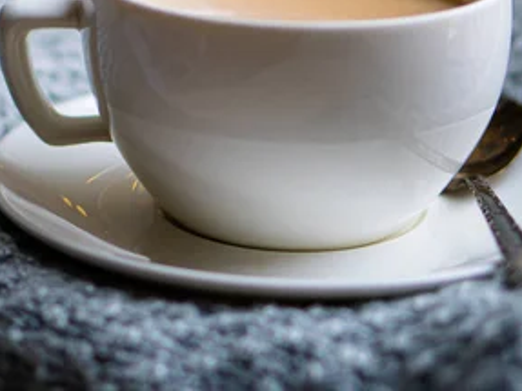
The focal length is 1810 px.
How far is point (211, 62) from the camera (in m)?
0.412
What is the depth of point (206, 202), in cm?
43.1
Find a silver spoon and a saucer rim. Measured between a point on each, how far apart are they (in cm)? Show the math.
Silver spoon: pixel (490, 204), depth ≈ 43.8 cm
Saucer rim: pixel (273, 280), depth ≈ 40.7 cm
Difference in the image plane ≈ 5.7 cm
Depth difference = 43.8 - 40.7 = 3.1 cm
Total distance = √(difference in the image plane² + depth difference²) = √(5.7² + 3.1²) = 6.5 cm
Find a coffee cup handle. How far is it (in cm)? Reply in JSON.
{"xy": [26, 77], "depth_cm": 46.1}
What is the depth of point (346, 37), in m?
0.404
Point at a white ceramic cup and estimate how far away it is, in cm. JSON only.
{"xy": [279, 80], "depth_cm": 40.8}
